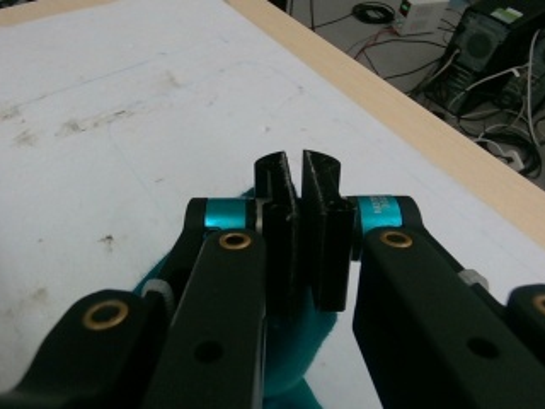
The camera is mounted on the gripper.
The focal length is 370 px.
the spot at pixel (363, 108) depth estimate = 35.6 cm.
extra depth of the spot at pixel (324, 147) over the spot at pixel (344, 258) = 22.5 cm.
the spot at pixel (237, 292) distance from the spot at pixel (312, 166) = 5.3 cm.
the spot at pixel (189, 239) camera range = 8.6 cm.
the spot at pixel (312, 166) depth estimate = 10.4 cm.
